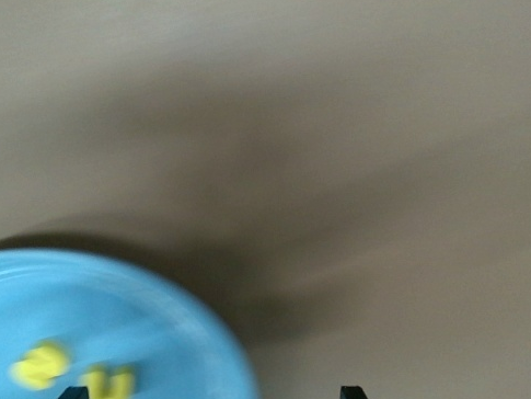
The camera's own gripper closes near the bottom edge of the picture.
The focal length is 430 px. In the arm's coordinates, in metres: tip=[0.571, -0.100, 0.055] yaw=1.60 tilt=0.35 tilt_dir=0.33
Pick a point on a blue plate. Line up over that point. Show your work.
Blue plate: at (195, 329)
Going straight down, the gripper lands at: (211, 331)
Offset right in the picture ≈ -0.008 m
Offset up in the picture ≈ -0.003 m
Picture right, in the arm's axes = (cos(yaw), sin(yaw)) = (cos(1.60), sin(1.60)) = (-0.029, 1.000)
Picture up, in the arm's axes = (-sin(yaw), cos(yaw)) = (-1.000, -0.029)
Move = offset right × picture right + offset up × picture up = -0.008 × (-0.029, 1.000) + (-0.003) × (-1.000, -0.029) = (0.003, -0.008) m
Goal = tip + move = (0.571, -0.100) + (0.003, -0.008) = (0.574, -0.108) m
Distance to move = √(0.003² + (-0.008)²) = 0.009 m
Lined up before the move (within 0.02 m)? 0.009 < 0.02, so yes
